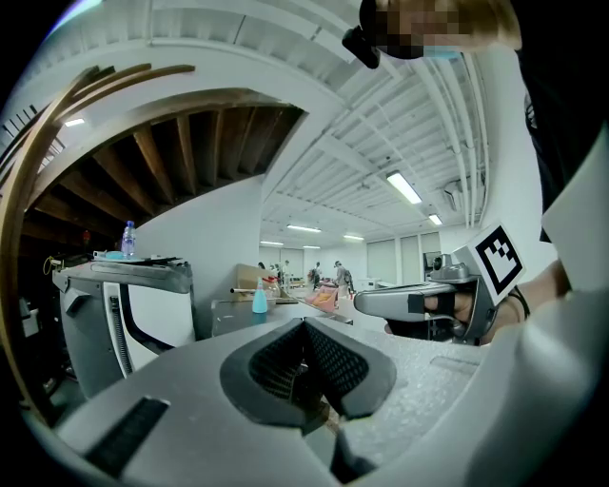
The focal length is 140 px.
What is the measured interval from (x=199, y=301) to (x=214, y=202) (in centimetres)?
130.4

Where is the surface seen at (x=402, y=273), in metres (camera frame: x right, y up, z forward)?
(3.432, -1.062, 4.349)

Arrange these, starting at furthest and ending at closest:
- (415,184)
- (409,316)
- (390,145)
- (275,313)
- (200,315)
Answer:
(415,184) > (200,315) > (390,145) > (275,313) > (409,316)

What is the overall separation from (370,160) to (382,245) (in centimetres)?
380.4

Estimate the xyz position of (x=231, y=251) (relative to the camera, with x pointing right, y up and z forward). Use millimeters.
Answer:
(-974, -118, 1836)

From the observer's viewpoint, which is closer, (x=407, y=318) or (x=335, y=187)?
(x=407, y=318)

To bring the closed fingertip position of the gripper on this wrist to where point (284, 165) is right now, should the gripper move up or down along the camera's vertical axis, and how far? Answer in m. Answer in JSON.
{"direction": "up", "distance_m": 1.080}

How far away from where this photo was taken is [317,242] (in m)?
5.160

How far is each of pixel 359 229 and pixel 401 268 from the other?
78.55 inches

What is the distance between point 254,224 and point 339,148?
157.2cm

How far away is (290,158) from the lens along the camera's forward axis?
5.288ft

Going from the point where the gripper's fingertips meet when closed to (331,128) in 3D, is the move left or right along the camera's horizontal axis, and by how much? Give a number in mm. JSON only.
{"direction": "right", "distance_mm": 264}

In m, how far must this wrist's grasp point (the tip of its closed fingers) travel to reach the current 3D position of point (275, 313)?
0.747

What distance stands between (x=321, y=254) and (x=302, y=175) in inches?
140.84

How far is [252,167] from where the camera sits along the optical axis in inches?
71.58

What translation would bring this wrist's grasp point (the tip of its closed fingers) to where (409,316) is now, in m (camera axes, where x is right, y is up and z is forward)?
(0.091, -0.015, -0.003)

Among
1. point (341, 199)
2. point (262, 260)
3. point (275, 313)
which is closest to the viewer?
point (275, 313)

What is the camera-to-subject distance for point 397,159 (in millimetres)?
1733

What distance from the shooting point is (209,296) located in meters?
1.581

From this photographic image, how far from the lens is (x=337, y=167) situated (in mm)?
2116

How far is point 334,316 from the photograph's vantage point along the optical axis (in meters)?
0.719

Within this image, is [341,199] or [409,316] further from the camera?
[341,199]

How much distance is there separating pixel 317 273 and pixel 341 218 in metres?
1.978

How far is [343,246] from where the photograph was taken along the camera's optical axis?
17.648ft

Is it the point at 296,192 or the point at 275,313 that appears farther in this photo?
the point at 296,192

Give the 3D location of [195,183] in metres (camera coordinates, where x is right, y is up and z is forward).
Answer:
(-1.284, 0.717, 1.404)

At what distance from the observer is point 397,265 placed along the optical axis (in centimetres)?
437.3
